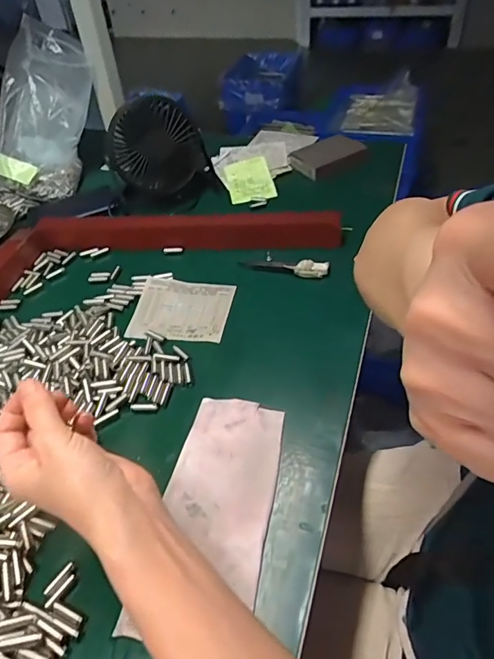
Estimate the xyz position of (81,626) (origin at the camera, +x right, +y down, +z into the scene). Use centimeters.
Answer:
(-11.1, 19.9, 31.7)

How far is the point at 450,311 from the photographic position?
11.1cm

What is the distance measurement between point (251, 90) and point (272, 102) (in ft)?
0.324

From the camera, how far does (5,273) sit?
597 mm

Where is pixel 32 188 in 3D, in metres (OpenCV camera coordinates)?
(-0.326, -0.214, 0.718)

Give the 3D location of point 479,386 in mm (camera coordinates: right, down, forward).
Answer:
(55, 14, 113)

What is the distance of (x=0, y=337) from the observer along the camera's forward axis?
20.44 inches

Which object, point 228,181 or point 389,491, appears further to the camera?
point 228,181

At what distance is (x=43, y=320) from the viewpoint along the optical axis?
0.540m

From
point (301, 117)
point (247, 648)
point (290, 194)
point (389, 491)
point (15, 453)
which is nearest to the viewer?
point (247, 648)

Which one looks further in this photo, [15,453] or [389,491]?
[389,491]

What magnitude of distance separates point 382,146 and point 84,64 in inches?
17.61

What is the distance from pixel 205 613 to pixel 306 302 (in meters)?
0.335

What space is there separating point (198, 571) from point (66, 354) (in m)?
0.287

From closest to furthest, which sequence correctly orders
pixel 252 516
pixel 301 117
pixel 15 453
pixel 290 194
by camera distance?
pixel 15 453, pixel 252 516, pixel 290 194, pixel 301 117

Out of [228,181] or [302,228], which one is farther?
[228,181]

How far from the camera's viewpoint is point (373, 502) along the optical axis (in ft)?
1.555

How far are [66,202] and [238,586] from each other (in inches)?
23.72

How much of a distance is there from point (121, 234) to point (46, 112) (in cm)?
27.1

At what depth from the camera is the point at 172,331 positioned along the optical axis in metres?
0.512

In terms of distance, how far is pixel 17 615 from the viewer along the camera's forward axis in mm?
321

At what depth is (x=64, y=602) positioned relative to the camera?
0.329 meters

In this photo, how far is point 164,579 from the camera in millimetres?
258
